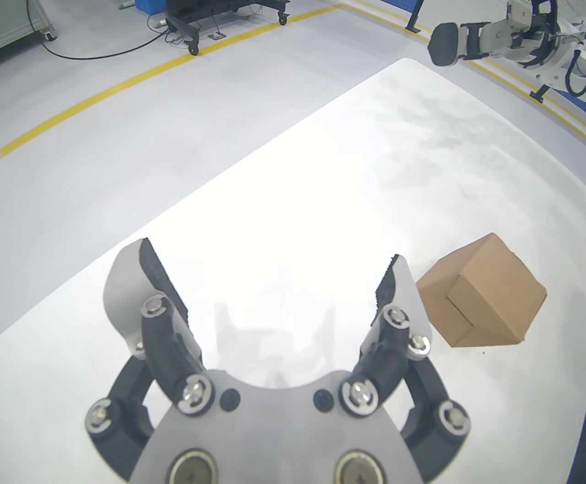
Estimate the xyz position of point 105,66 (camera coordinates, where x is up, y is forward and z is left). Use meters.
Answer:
(1.316, 1.469, 1.274)

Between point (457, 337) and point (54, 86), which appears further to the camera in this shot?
point (54, 86)

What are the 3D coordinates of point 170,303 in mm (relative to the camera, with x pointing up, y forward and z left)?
(-23, 86, 43)

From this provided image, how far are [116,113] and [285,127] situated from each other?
1021mm

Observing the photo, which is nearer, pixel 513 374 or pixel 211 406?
pixel 211 406

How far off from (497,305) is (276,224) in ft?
0.786

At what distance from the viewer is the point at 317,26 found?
195.7 cm

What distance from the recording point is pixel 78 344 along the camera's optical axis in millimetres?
203

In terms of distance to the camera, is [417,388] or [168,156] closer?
[417,388]

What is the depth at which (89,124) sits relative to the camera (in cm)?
119.3

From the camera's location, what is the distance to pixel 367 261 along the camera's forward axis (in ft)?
0.927

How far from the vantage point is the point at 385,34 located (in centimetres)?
204.0

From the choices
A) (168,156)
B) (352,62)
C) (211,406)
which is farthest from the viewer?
(352,62)

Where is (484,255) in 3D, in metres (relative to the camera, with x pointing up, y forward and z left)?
(-0.009, 0.205, -0.201)

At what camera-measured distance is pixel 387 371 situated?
6.7 centimetres

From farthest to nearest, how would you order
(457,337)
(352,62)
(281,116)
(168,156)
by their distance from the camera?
1. (352,62)
2. (281,116)
3. (168,156)
4. (457,337)

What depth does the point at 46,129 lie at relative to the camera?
1.160m

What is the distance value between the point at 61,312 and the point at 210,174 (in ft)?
3.246

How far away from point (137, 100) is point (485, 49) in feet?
5.574

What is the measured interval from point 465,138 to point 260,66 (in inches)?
65.88

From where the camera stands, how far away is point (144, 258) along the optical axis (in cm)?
9.2

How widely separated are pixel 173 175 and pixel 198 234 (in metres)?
0.976

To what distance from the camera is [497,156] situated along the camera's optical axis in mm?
410
